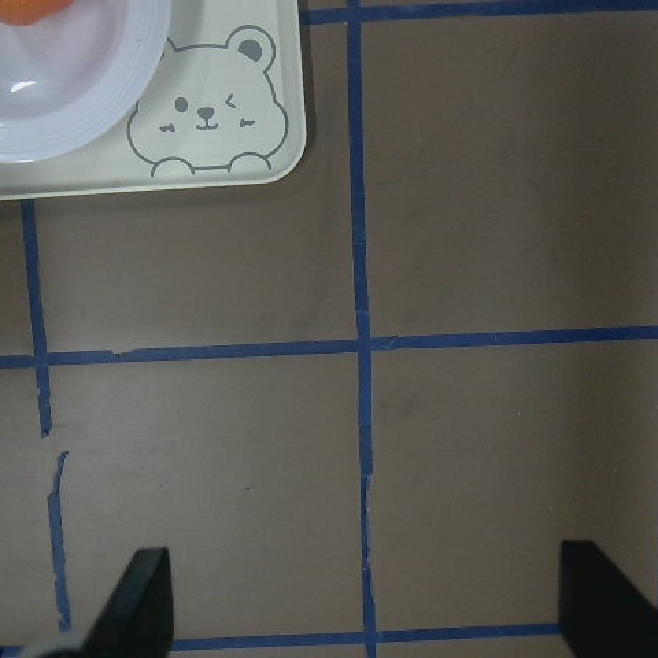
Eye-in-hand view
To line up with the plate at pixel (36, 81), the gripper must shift left.
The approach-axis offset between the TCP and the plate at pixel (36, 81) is 31.7 centimetres.
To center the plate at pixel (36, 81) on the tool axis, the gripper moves 21.1 centimetres left and 20.1 centimetres up.
